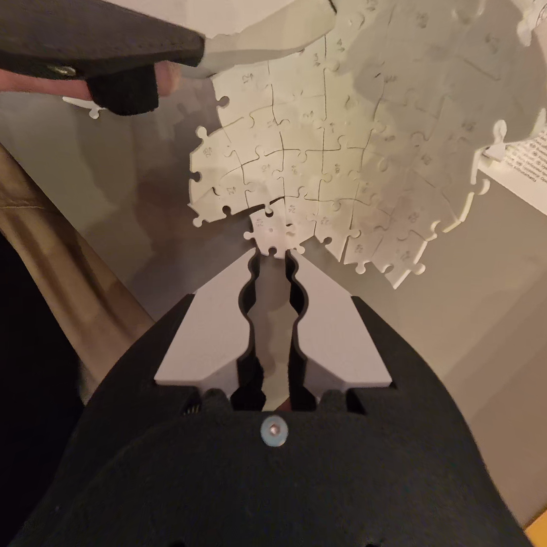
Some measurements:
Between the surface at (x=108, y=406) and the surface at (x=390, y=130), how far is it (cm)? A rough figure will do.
Roughly 15 centimeters.

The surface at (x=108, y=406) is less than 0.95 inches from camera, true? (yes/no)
No.

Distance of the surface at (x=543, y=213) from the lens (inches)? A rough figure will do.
Roughly 6 inches.

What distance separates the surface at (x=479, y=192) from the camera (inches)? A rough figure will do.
Roughly 4 inches.

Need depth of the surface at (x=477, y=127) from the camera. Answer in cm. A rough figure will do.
Roughly 8 centimeters.

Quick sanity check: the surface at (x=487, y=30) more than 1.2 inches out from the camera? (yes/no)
Yes.

